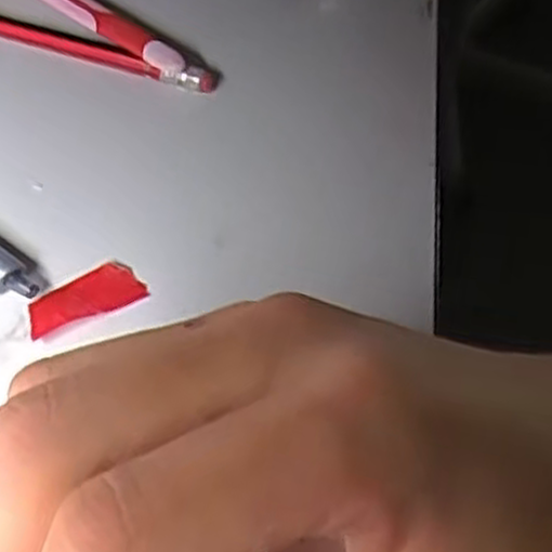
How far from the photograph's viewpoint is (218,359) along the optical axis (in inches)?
5.66

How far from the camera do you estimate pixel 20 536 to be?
0.129 m

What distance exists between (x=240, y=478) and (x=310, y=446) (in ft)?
0.037

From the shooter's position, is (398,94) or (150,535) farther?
(398,94)

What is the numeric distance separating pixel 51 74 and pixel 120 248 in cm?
7.6

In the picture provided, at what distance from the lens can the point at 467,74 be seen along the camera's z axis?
1.467 meters

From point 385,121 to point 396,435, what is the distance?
0.549 ft

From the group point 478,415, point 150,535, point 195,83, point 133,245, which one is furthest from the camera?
point 195,83

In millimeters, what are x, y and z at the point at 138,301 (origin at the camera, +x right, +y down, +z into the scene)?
(-39, 7, 240)

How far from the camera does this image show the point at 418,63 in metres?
0.291

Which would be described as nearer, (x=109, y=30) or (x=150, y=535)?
(x=150, y=535)

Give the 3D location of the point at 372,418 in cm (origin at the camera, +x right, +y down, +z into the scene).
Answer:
(1.4, 2.1, 13.0)

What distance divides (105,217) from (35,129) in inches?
1.66

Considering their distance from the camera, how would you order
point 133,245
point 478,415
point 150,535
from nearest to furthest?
point 150,535 < point 478,415 < point 133,245

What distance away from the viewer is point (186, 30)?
296 millimetres

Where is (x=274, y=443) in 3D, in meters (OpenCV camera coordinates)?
(0.000, 0.024, 0.125)

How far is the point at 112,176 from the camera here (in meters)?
0.260

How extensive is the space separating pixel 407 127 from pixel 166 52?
0.275ft

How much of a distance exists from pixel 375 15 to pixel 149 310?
141mm

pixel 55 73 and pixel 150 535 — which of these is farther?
pixel 55 73

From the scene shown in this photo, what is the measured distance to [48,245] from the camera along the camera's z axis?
0.248 metres

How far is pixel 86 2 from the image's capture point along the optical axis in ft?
0.954

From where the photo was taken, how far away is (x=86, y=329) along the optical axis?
0.234 meters
